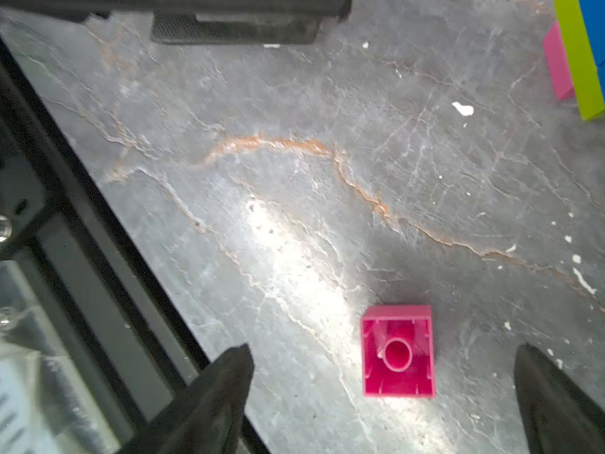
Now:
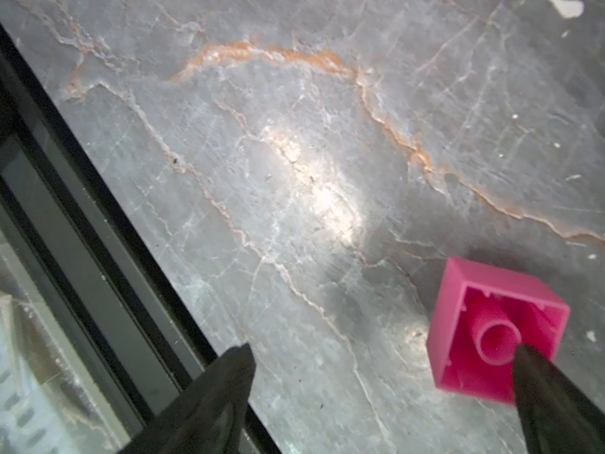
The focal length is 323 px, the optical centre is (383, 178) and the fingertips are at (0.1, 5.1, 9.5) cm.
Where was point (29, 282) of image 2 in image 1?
[56, 339]
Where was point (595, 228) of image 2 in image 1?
[499, 247]
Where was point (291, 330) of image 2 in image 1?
[288, 352]
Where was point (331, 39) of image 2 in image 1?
[316, 133]
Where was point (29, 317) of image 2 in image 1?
[53, 370]
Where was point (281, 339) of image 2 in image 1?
[280, 361]
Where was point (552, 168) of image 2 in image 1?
[467, 209]
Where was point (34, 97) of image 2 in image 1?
[81, 182]
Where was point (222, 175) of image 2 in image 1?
[235, 231]
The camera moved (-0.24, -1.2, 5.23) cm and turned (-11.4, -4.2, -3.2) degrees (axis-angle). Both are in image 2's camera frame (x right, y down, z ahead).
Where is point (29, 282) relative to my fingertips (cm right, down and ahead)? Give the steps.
Same point in image 1: (56, 339)
Lens distortion: small
Without the rotation = (56, 339) rotated by (11.4, 4.2, 3.2) degrees = (114, 243)
Disparity in x = 114 - 29 = 85 px
Pixels from centre = 114 - 383 = -269 px
Depth = (focal length · move right - pixels from centre · move ahead) / disparity = (323 · (-0.24) - (-269) · 5.23) / 85 = (-77.52 - (-1406.87)) / 85 = 1329.35 / 85 = 15.6 cm
Right of the camera ≈ -17.2 cm
Down from the camera ≈ 4.7 cm
Offset = (right, down, depth) - fingertips = (-17.2, 4.7, 15.6) - (0.1, 5.1, 9.5) = (-17.3, -0.4, 6.1) cm
Would the fingertips close on that exact spot? no
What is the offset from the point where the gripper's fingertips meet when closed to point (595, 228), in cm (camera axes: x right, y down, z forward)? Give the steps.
Same point in image 1: (499, 247)
Lens distortion: small
Without the rotation = (499, 247) rotated by (11.4, 4.2, 3.2) degrees = (521, 190)
Disparity in x = 521 - 595 = -74 px
Pixels from centre = 521 - 383 = 138 px
Depth = (focal length · move right - pixels from centre · move ahead) / disparity = (323 · (-0.24) - 138 · 5.23) / (-74) = (-77.52 - 721.74) / (-74) = -799.26 / (-74) = 10.8 cm
Right of the camera ≈ 7.1 cm
Down from the camera ≈ 1.5 cm
Offset = (right, down, depth) - fingertips = (7.1, 1.5, 10.8) - (0.1, 5.1, 9.5) = (7.0, -3.6, 1.3) cm
Would the fingertips close on that exact spot? no
